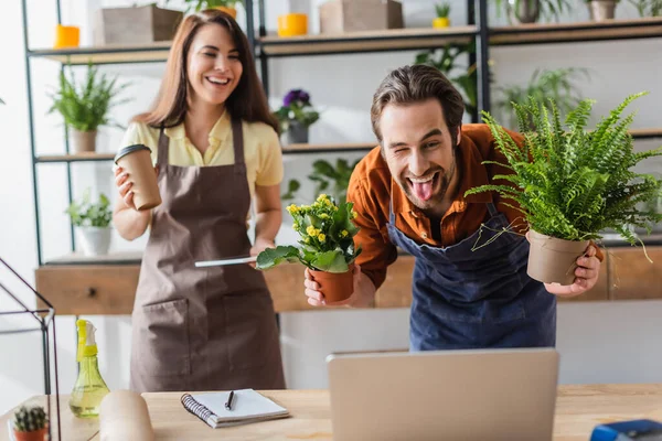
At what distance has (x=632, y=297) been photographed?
317 cm

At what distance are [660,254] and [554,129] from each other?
6.19 ft

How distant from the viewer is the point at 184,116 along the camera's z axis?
2.42 metres

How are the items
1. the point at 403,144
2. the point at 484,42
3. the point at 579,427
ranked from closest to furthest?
the point at 579,427 → the point at 403,144 → the point at 484,42

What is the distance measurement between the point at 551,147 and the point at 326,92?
2.31 m

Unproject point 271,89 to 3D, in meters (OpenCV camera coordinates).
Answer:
(-0.29, -0.64, 3.69)

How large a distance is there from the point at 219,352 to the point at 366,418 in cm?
129

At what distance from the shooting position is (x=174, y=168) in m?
2.39

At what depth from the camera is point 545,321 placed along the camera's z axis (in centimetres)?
210

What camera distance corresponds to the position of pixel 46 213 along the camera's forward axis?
3.81 meters

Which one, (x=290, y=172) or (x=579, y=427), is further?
(x=290, y=172)

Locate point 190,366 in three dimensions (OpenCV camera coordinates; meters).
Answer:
(-0.44, 0.45, 2.35)

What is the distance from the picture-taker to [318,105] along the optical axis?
3.68 m

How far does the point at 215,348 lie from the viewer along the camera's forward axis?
236cm

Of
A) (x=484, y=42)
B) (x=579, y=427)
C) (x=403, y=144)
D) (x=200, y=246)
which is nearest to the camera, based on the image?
(x=579, y=427)

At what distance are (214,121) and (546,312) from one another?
1.18m

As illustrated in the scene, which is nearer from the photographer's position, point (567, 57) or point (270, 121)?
point (270, 121)

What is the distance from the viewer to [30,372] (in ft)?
13.0

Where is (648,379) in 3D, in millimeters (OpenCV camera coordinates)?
(1574, 791, 3764)

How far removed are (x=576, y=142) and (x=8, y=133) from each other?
3.15 m

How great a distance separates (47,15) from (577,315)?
300 centimetres

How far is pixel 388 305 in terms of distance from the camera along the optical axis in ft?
10.6
